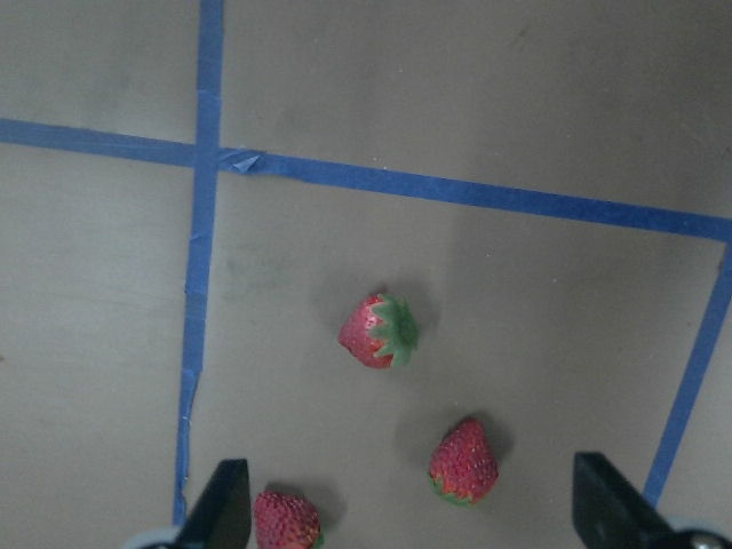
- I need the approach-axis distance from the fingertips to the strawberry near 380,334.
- 0.060m
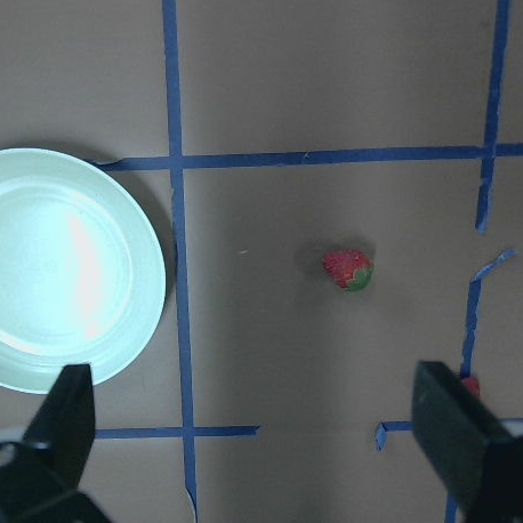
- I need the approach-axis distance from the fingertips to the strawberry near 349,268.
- 0.243m
